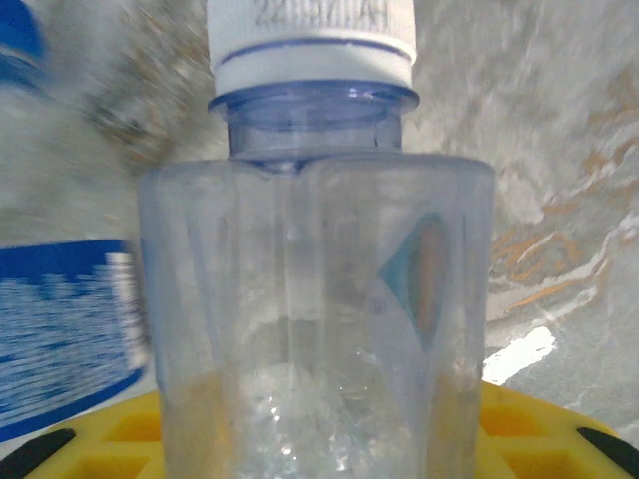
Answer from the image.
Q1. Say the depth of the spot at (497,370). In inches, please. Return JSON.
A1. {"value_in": 4.7}

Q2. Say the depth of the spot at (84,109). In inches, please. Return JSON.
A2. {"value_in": 5.2}

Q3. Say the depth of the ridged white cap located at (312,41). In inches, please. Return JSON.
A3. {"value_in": 2.3}

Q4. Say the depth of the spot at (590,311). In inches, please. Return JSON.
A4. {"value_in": 4.5}

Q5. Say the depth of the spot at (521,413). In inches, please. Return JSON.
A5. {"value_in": 2.7}

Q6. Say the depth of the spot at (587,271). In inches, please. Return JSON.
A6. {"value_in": 4.4}

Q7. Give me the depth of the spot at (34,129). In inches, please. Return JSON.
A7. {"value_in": 5.4}

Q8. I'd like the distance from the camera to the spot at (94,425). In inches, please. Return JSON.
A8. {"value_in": 2.6}

